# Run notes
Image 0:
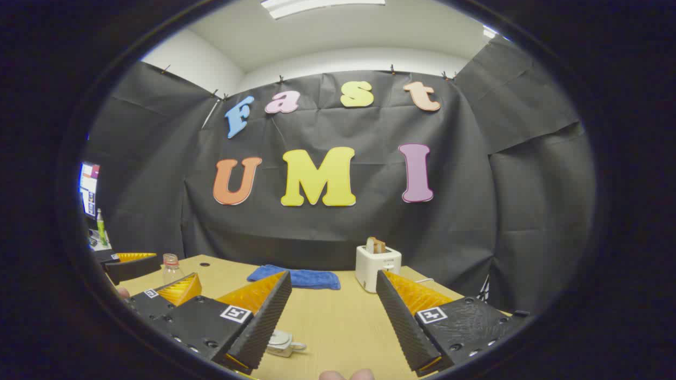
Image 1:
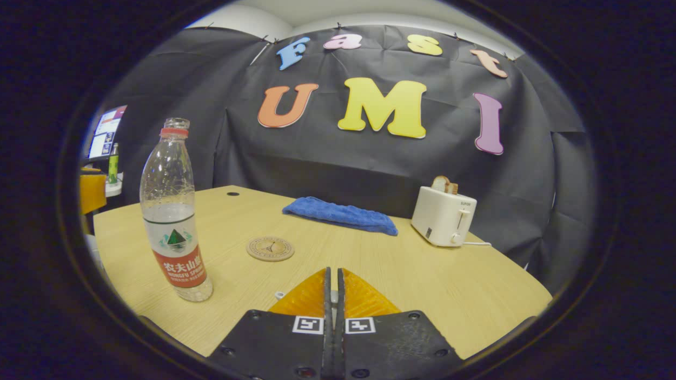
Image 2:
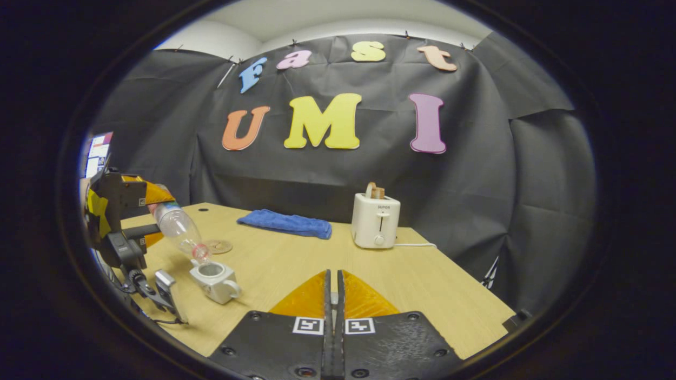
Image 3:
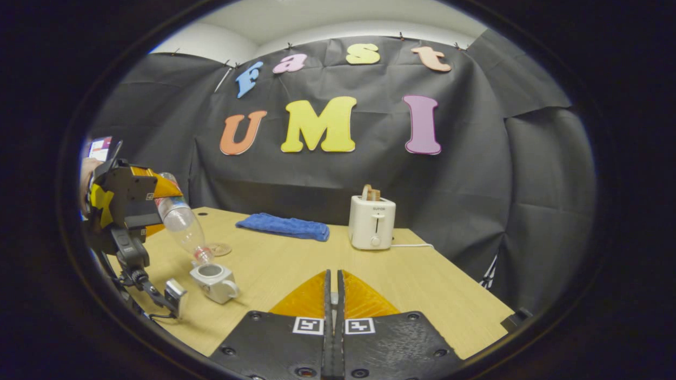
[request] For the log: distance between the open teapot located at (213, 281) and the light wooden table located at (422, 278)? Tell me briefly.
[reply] My estimate is 0.398 m.
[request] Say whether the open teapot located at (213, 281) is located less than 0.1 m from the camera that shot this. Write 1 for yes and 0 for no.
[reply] 0
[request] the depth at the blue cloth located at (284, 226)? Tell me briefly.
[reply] About 0.606 m.
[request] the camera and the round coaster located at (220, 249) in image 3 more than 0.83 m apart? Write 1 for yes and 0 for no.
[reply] 0
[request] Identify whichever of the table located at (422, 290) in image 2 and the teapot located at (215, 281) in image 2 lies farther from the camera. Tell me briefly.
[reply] The table sits farther back.
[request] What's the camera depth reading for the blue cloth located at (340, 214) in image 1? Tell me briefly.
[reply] About 0.533 m.
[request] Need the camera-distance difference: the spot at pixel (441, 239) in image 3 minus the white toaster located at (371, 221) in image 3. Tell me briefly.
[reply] 0.137 m more distance.
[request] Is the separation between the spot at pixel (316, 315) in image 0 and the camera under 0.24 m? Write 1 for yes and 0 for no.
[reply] 0
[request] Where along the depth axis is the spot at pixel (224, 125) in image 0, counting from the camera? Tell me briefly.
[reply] Estimated at 0.937 m.
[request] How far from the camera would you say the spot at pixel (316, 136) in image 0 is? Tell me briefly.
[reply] That's 0.849 m.
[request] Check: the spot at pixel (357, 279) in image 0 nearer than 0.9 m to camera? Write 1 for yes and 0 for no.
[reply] 1
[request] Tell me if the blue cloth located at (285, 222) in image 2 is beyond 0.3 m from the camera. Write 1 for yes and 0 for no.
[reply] 1
